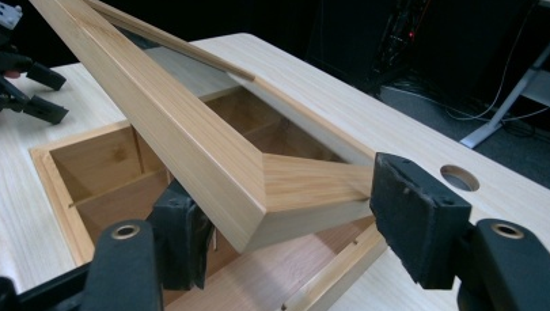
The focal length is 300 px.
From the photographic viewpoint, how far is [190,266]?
7.3 cm

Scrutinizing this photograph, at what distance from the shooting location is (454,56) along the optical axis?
1.749 metres

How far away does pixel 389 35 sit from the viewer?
5.698ft

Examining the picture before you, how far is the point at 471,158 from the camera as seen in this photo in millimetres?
432

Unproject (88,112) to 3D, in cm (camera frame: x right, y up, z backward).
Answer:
(-25.7, 6.0, -40.2)

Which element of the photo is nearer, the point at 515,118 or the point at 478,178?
the point at 478,178

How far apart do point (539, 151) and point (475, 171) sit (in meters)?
1.681

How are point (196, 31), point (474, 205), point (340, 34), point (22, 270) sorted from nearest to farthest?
point (22, 270)
point (474, 205)
point (196, 31)
point (340, 34)

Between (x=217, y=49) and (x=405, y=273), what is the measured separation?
52.8 cm

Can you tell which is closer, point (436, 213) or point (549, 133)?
point (436, 213)

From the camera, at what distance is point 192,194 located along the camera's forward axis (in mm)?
76

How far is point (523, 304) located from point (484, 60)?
1.947m

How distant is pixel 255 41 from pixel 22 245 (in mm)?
568

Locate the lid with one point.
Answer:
[188, 140]

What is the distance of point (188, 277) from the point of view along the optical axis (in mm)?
73

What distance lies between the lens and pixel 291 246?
278 mm

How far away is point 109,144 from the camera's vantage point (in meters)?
0.265

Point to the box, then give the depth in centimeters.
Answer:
(112, 169), 28.3 centimeters

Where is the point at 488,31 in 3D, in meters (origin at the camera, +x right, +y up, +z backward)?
(1.116, 0.647, -1.547)
